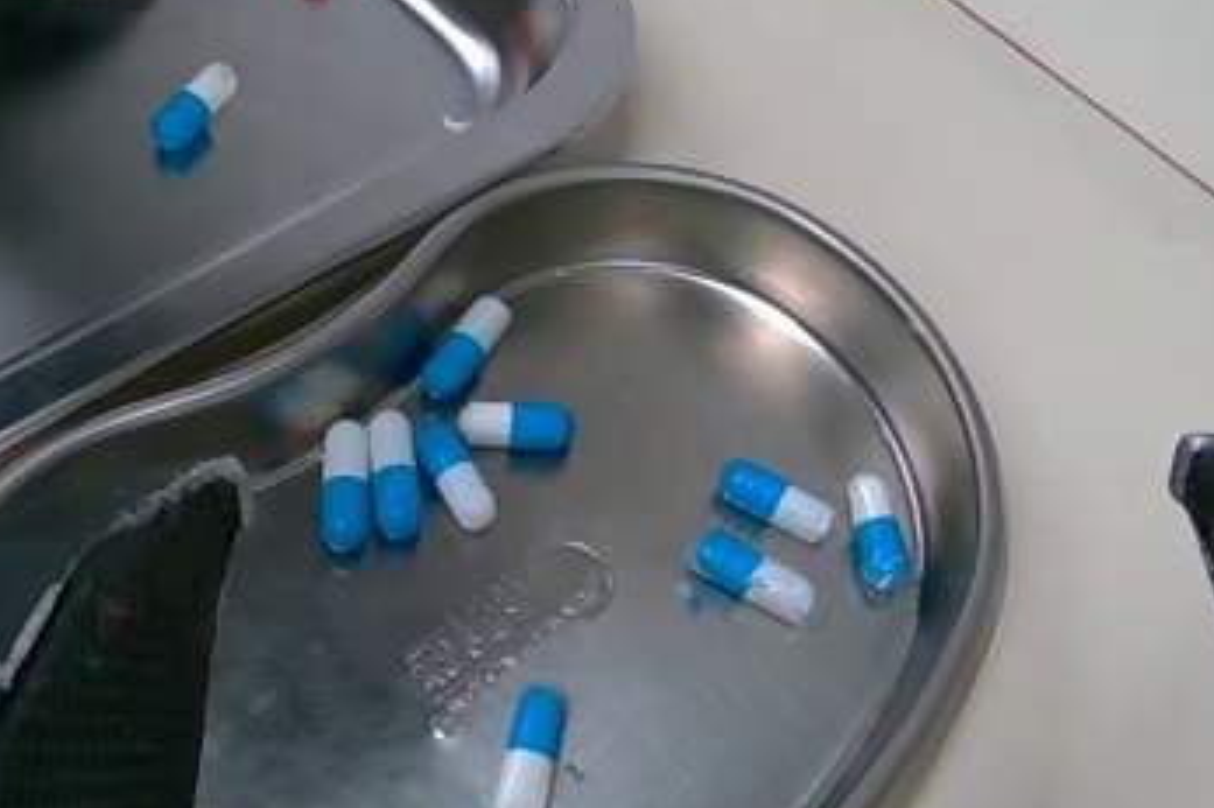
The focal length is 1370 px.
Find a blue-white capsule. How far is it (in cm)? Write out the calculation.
Location: (750, 487)
Edges: (722, 473), (828, 527)
Apparent size = sqrt((828 - 722)^2 + (527 - 473)^2) = 119 px
Real size ≈ 1.9 cm
Depth = focal length * real size / apparent size = 1370 * 1.9 / 119 = 21.9 cm
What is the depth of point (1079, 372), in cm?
25.2
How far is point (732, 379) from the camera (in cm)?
24.0
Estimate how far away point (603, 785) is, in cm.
19.7
